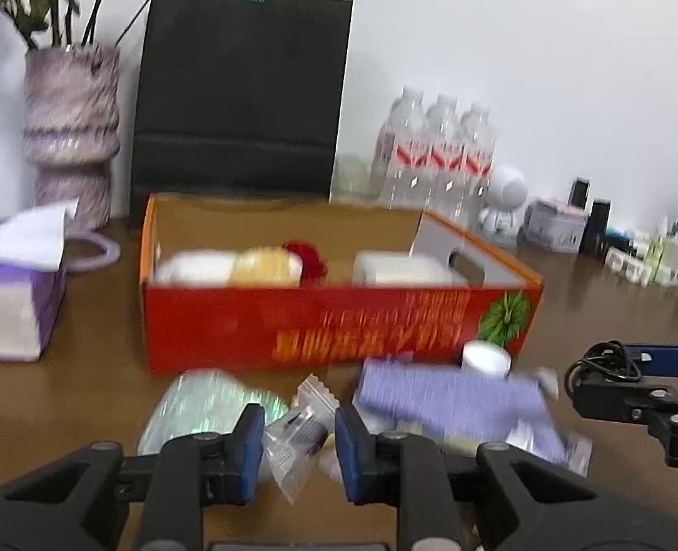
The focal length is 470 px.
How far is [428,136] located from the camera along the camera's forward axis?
0.693 m

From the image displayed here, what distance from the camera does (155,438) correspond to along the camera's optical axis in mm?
199

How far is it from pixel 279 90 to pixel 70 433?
455 millimetres

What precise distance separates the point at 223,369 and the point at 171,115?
350mm

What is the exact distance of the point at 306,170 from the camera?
58.5 cm

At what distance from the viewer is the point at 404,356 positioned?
0.361m

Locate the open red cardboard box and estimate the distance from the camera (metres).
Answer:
[342, 319], 0.323 metres

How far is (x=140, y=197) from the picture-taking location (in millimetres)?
534

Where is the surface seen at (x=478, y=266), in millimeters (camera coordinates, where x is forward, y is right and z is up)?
(477, 146, 11)

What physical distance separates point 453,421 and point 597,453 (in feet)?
0.420

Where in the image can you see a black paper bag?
(242,94)

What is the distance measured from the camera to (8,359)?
275 mm

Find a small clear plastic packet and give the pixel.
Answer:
(295, 441)

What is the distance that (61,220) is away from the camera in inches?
12.46

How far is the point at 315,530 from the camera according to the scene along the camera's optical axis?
20.6 cm

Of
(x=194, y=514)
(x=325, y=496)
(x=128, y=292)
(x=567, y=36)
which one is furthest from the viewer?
(x=567, y=36)

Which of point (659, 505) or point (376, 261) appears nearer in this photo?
point (659, 505)

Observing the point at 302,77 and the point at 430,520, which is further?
the point at 302,77

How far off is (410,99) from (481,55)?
17.6 centimetres

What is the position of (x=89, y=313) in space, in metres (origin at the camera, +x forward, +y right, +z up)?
(0.359, -0.213, -0.031)
